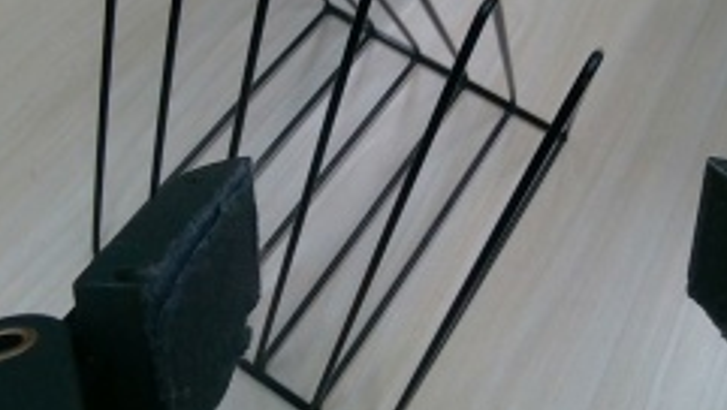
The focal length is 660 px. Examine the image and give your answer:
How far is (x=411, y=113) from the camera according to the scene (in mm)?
361

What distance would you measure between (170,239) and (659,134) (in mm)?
339

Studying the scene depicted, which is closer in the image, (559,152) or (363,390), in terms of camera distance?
(363,390)

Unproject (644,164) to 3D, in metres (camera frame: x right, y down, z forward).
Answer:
(0.155, -0.022, 0.348)

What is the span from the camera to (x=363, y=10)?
187 mm

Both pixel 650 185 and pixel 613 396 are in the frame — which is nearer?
pixel 613 396

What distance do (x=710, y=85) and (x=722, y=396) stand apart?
178mm

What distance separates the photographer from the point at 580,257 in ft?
1.073

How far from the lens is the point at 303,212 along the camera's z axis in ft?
0.769

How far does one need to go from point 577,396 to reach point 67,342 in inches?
10.82

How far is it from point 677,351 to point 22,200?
332mm

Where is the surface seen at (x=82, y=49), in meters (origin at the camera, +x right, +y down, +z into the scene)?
(-0.159, -0.089, 0.382)

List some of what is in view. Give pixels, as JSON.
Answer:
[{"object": "black wire rack", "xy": [354, 146]}]

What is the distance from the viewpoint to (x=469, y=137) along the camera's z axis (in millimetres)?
355

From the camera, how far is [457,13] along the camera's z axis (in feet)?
1.276

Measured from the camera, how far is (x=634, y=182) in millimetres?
343

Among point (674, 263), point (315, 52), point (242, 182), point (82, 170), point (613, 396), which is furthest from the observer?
point (315, 52)

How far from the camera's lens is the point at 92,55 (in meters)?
0.380
